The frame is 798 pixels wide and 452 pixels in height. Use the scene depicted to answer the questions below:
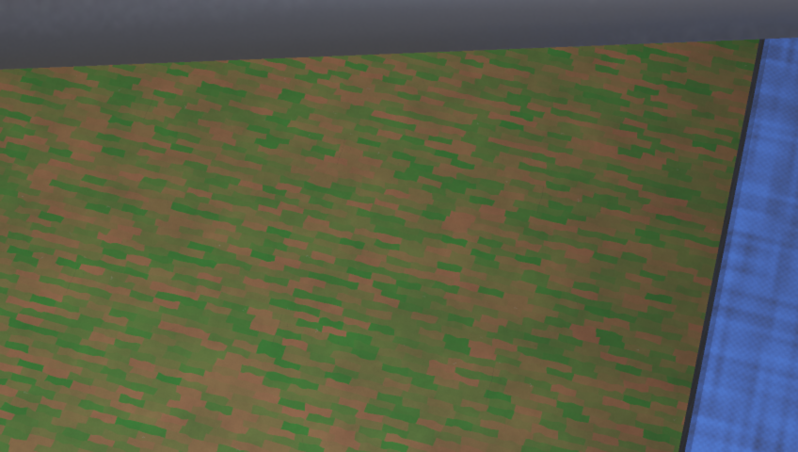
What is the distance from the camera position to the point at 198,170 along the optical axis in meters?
1.71

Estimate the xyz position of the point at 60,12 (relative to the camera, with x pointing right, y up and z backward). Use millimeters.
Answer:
(-68, 43, -292)

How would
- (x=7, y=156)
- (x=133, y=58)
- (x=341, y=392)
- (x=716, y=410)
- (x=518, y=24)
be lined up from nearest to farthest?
(x=518, y=24), (x=133, y=58), (x=716, y=410), (x=341, y=392), (x=7, y=156)

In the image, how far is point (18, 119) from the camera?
1744 mm

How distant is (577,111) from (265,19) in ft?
4.91

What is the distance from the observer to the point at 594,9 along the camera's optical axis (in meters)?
0.25

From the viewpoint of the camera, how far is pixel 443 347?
5.217 ft

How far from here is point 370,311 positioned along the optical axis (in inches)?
63.48

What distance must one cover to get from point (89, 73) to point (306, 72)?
0.27m

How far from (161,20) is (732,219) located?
1.181 ft

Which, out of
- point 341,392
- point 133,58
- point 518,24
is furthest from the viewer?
point 341,392

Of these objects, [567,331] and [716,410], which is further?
[567,331]

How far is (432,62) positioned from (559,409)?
47.9 cm

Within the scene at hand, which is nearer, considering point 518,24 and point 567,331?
point 518,24

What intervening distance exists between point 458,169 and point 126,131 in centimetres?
40.1

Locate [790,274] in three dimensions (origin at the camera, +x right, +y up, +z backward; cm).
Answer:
(15.7, -1.9, -57.8)

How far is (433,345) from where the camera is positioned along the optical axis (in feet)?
5.22

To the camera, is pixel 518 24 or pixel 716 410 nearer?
pixel 518 24

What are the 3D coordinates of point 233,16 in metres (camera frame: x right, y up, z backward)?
(-0.032, 0.040, -0.277)

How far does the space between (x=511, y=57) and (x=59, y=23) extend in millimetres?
1517

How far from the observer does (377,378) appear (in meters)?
1.57

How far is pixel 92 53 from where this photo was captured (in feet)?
0.99

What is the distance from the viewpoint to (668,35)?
0.25m
